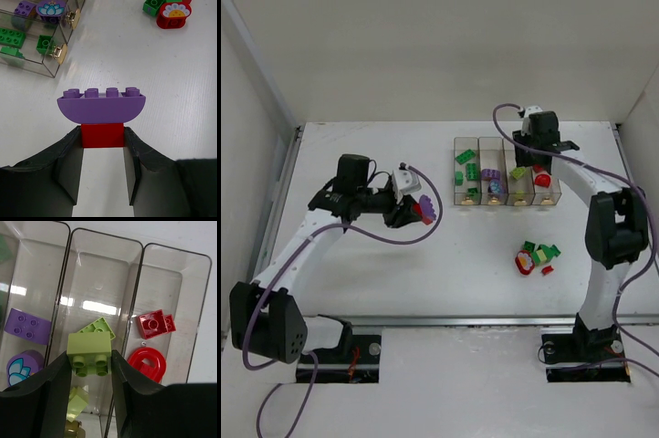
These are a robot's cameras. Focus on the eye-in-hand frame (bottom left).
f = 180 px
gripper lateral delta to the yellow-green brick at (89, 347): Left 0.001 m.
